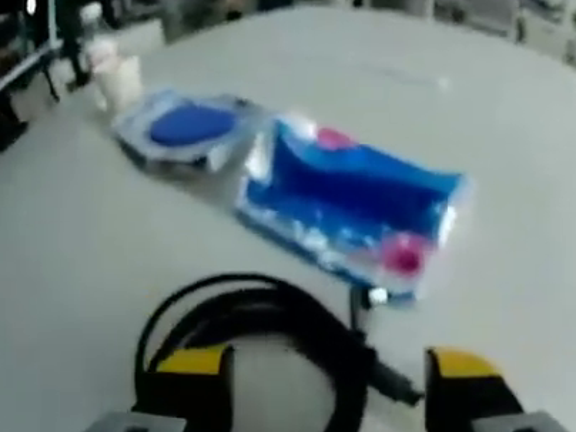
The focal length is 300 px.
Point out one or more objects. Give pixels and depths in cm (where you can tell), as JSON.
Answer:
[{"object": "blue wipes pack", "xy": [348, 206], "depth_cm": 18.2}, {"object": "paper cup", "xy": [119, 81], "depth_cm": 31.2}, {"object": "blue disc packet", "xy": [190, 129], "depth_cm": 27.2}, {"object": "black cable coil", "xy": [261, 392]}]

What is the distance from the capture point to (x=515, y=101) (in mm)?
300

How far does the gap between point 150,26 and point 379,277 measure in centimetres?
227.1

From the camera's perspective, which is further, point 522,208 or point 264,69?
point 264,69

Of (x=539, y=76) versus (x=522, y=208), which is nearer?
(x=522, y=208)

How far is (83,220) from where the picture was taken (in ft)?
0.734

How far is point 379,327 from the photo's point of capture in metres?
0.138

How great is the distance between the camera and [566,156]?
21.4 cm

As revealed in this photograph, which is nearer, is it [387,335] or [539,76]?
[387,335]

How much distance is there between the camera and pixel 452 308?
0.137 m

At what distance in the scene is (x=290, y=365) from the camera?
13.0 cm

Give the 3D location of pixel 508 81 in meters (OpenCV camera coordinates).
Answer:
(0.338, -0.216, 0.349)

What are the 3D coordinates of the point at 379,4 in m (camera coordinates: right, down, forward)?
(0.528, -1.325, 1.492)

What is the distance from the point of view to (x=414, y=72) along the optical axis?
36.8cm

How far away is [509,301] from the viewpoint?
5.18 inches

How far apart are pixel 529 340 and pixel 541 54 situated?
85.7 cm

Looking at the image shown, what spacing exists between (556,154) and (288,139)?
0.274m

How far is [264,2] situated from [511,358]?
376.6 cm
